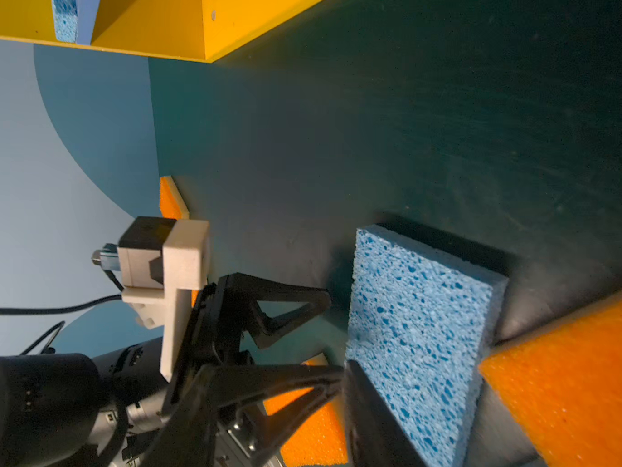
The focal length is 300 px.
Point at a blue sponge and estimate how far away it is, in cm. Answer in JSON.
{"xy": [426, 301], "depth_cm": 15.7}
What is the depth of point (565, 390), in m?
0.112
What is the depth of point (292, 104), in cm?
25.6
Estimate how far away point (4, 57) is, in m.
0.570
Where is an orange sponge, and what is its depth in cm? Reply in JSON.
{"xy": [602, 386], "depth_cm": 10.4}
